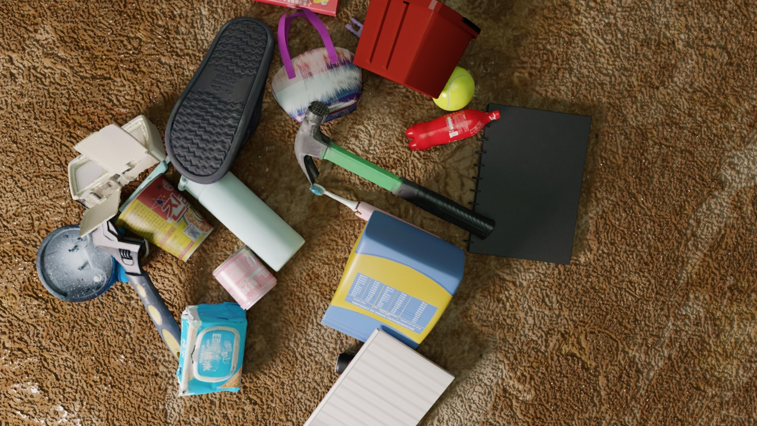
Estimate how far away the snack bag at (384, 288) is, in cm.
81.8
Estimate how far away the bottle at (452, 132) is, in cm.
81.7
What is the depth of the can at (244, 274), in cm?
82.5
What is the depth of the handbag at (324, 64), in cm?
81.4
